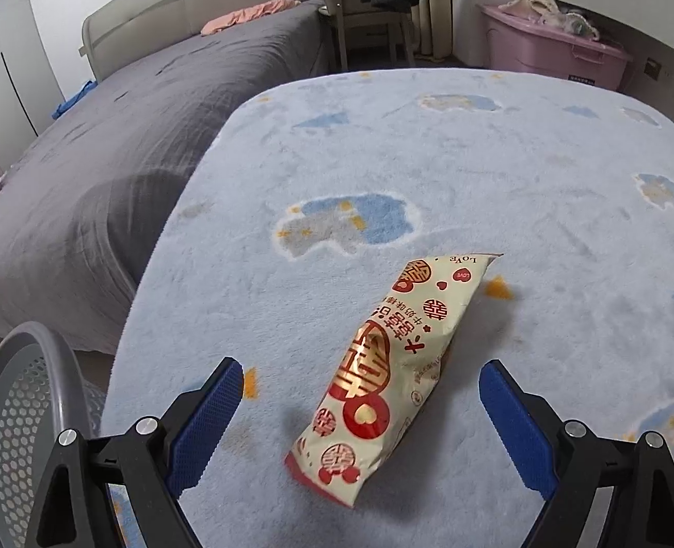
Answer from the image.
Input: Locate a pink storage box with one point. Don't guess: give 'null' if it isn't shown.
Output: x=558, y=46
Input: quick q: the light blue rug @ x=516, y=177 under 0.1 metres from the cam? Don't guess: give 'null' if it isn't shown.
Output: No
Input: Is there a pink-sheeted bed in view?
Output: No
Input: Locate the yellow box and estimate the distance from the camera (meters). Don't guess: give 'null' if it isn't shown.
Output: null
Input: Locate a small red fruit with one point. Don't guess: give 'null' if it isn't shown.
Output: null
Input: Find a grey bed. Give the pixel, then the depth in meters. Don't guess: give 'null' if it isn't shown.
Output: x=129, y=135, 0.299 metres
